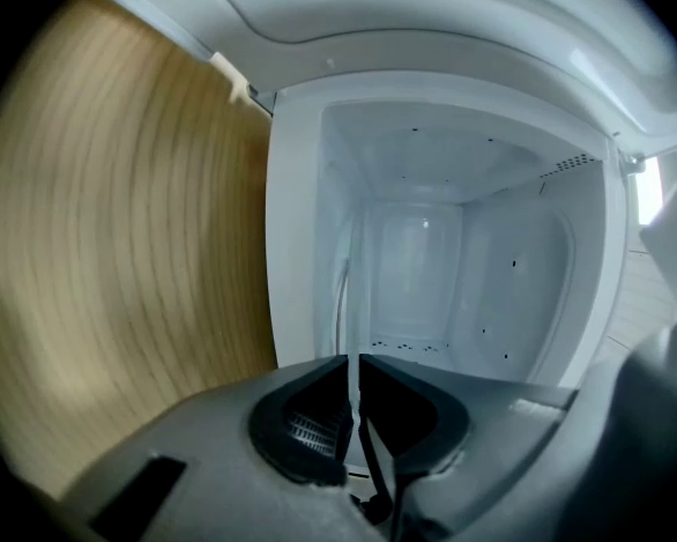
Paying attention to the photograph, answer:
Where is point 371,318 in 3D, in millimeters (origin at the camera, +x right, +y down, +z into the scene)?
(70, 102, 363)

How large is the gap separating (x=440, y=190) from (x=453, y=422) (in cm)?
29.2

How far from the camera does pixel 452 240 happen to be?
290 millimetres

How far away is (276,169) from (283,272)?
0.049m

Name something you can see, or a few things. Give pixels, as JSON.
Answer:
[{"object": "clear glass turntable plate", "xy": [347, 314]}]

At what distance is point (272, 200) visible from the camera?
0.076 metres

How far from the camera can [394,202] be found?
0.304 meters

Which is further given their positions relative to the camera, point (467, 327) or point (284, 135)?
point (467, 327)

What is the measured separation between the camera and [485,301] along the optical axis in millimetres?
211

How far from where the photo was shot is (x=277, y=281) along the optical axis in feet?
0.274

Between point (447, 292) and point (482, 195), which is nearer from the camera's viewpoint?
point (482, 195)

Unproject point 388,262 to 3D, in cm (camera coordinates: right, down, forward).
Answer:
(9.8, -1.6, 33.2)

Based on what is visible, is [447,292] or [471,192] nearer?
[471,192]

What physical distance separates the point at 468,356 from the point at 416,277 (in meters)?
0.172

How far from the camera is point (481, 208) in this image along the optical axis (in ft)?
0.725

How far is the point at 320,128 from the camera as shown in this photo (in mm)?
67

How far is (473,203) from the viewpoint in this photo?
24.2 cm

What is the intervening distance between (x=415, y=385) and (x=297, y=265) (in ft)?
0.243
